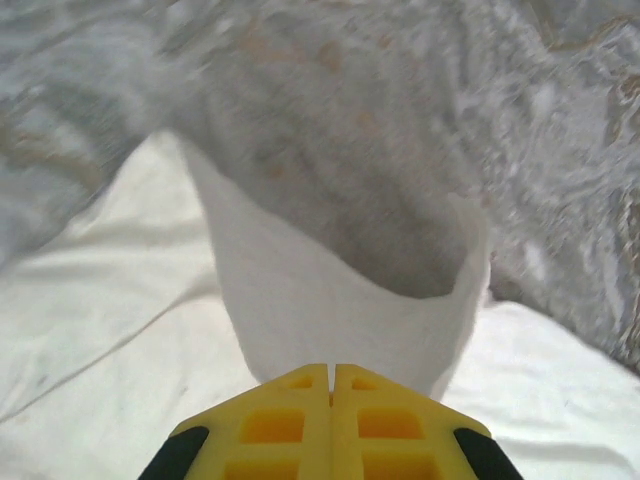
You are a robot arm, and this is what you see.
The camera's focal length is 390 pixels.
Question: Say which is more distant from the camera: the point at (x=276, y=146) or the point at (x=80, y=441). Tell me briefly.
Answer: The point at (x=80, y=441), by depth.

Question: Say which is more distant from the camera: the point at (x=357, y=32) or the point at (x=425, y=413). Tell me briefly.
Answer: The point at (x=357, y=32), by depth.

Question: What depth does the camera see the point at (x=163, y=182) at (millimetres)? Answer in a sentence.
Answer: It's 236 millimeters away.

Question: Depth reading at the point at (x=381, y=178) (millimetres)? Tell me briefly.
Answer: Maybe 251 millimeters.

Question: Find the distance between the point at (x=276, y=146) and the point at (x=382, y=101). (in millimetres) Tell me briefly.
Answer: Best guess: 70 millimeters.

